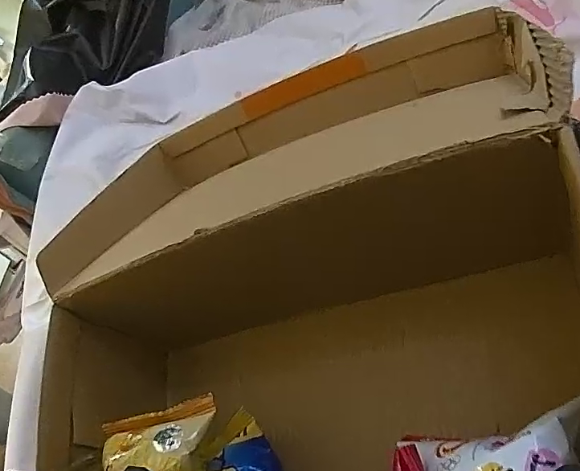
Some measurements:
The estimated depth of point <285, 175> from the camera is 24.7 cm.
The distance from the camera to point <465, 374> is 22.7 cm.
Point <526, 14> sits 38.9 cm from the camera.
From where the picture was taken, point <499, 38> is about 29.5 cm away.
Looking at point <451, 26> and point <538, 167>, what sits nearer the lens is point <538, 167>.
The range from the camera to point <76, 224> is 31.4 cm.
